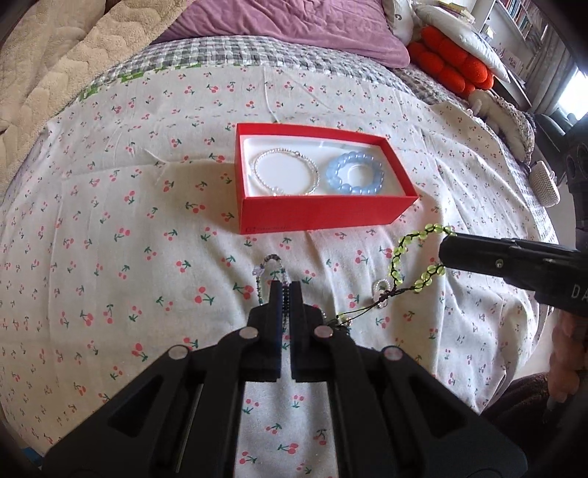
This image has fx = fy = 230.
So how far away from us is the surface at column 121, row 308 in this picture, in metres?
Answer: 0.148 metres
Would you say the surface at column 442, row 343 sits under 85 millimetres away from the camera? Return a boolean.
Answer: False
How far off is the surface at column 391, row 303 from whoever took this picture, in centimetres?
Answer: 20.5 centimetres
